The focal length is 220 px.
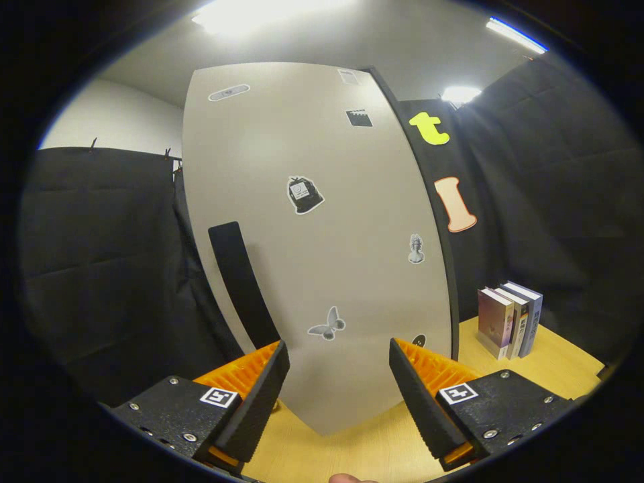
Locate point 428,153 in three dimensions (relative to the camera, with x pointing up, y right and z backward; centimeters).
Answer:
(47.9, 48.4, -85.9)

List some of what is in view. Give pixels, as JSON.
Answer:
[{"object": "tall pale grey cabinet door", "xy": [322, 254]}, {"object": "wooden table", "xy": [551, 366]}]

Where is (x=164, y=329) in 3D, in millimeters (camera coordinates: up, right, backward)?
(-409, -679, -678)

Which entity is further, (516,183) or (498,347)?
(516,183)

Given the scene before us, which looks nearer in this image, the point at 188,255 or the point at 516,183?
the point at 516,183

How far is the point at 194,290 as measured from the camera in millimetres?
851

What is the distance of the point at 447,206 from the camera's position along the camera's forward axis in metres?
0.832

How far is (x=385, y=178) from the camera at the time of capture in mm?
279

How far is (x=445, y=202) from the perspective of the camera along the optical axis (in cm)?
83.4

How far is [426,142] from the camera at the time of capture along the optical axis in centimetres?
86.4

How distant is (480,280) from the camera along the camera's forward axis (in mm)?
793

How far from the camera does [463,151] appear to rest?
0.833 m

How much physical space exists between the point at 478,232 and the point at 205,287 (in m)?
1.251

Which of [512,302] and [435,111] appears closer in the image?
[512,302]

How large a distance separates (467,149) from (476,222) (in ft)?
1.442

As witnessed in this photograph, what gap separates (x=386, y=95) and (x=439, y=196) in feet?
2.304

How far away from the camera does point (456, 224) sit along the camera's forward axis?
822 millimetres

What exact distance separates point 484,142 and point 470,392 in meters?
1.162
